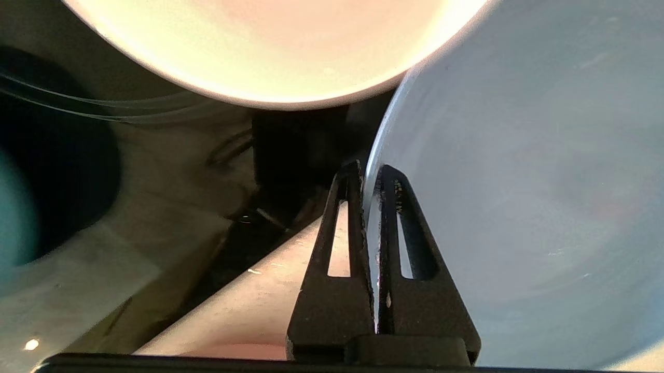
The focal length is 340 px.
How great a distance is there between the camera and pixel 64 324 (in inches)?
7.64

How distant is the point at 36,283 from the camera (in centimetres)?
18.6

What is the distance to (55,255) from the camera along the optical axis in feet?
0.59

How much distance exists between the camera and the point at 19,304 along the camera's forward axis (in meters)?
0.19

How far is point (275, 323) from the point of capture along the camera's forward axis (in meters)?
0.19

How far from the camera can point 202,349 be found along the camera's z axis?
18.8 centimetres

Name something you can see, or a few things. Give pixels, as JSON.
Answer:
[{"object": "grey-blue plate", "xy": [519, 182]}, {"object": "pale bowl", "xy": [269, 47]}]

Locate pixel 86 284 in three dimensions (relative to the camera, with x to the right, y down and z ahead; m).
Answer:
(-0.140, 0.053, 0.187)

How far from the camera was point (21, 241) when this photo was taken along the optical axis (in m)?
0.17

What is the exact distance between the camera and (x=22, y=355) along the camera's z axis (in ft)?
0.64

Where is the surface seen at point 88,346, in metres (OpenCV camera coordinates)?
(-0.146, 0.092, 0.197)
